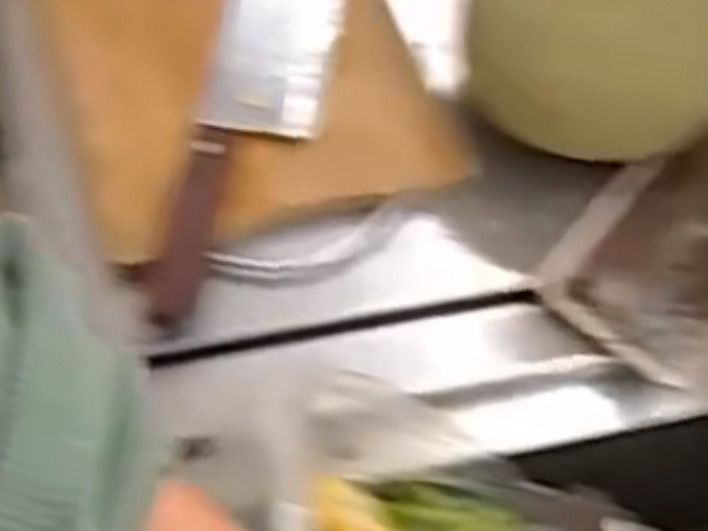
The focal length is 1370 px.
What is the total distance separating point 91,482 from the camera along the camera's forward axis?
1.266 ft

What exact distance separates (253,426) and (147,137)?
19.8 cm

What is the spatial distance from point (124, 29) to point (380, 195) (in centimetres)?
17.4

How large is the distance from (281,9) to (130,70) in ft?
0.328

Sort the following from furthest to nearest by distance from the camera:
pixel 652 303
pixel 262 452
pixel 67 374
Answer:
pixel 652 303
pixel 262 452
pixel 67 374

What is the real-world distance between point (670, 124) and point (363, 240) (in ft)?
0.563

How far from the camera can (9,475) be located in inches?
14.79

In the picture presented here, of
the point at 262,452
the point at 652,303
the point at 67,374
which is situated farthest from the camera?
the point at 652,303

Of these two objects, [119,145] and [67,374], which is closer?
[67,374]

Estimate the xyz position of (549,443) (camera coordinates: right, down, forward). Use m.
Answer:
(0.101, 0.092, 0.721)

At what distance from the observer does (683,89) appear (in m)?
0.689

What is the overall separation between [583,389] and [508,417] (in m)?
0.043

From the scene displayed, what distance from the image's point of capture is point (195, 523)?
453mm

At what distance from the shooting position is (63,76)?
30.32 inches

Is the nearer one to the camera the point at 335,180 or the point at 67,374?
the point at 67,374

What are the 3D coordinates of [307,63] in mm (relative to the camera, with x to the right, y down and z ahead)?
(-27, -116, 782)

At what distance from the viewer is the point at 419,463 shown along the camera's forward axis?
69.4 centimetres

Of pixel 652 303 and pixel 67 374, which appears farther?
pixel 652 303

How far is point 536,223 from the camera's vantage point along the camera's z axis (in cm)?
75.4

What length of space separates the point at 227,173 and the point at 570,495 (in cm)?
24.8

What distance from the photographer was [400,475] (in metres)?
0.699

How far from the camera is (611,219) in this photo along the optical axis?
2.446 ft

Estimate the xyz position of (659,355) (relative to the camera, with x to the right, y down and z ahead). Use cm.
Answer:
(15.5, 4.5, 70.3)
